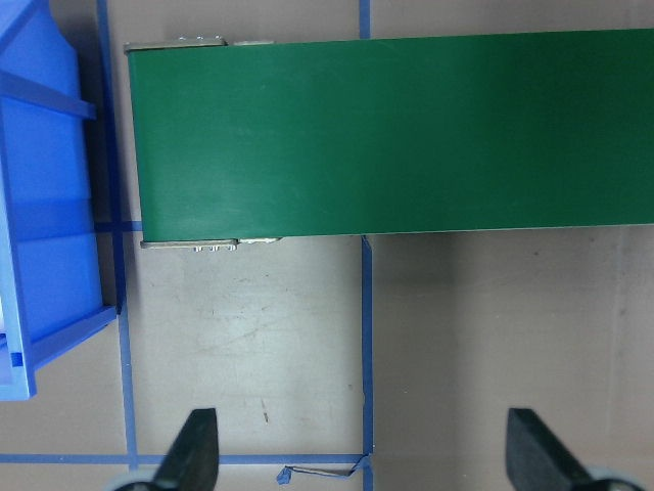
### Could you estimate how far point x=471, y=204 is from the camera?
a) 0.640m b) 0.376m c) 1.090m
b) 0.376m

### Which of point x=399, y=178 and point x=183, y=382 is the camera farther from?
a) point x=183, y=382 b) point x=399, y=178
a) point x=183, y=382

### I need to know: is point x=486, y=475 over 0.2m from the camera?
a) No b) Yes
b) Yes

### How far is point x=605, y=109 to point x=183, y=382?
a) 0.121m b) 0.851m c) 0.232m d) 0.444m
d) 0.444m

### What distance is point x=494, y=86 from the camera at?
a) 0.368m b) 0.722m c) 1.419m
a) 0.368m

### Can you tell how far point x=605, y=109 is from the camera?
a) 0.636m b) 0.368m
b) 0.368m

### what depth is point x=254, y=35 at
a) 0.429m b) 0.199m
a) 0.429m

